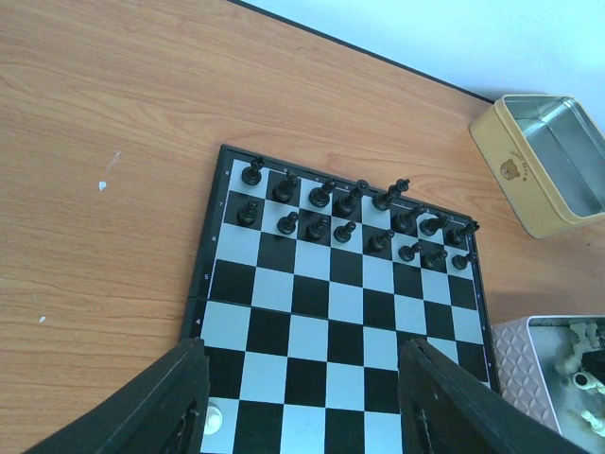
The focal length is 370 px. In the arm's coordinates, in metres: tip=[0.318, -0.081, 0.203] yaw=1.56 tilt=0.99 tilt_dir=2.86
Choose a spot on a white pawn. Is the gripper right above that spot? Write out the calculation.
White pawn: at (215, 425)
Spot straight below the gripper: (205, 402)
Error right in the picture ≈ 0.007 m
Error up in the picture ≈ -0.013 m
Picture right, in the arm's axes = (cos(yaw), sin(yaw)) = (cos(1.56), sin(1.56)) = (0.011, 1.000)
Picture up, in the arm's axes = (-sin(yaw), cos(yaw)) = (-1.000, 0.011)
Move = error right * picture right + error up * picture up = 0.007 * (0.011, 1.000) + (-0.013) * (-1.000, 0.011) = (0.013, 0.007) m
New position = tip + move = (0.318, -0.081) + (0.013, 0.007) = (0.331, -0.074) m
Length of the move = sqrt(0.013^2 + 0.007^2) = 0.015 m
Lined up (within 0.02 m)? 0.015 < 0.02, so yes
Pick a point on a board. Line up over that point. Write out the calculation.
Board: at (301, 321)
Spot straight below the gripper: (205, 402)
Error right in the picture ≈ 0.065 m
Error up in the picture ≈ 0.060 m
Picture right, in the arm's axes = (cos(yaw), sin(yaw)) = (cos(1.56), sin(1.56)) = (0.011, 1.000)
Picture up, in the arm's axes = (-sin(yaw), cos(yaw)) = (-1.000, 0.011)
Move = error right * picture right + error up * picture up = 0.065 * (0.011, 1.000) + 0.060 * (-1.000, 0.011) = (-0.059, 0.066) m
New position = tip + move = (0.318, -0.081) + (-0.059, 0.066) = (0.259, -0.015) m
Length of the move = sqrt((-0.059)^2 + 0.066^2) = 0.089 m
Already lined up (within 0.02 m)? 0.089 >= 0.02, so no
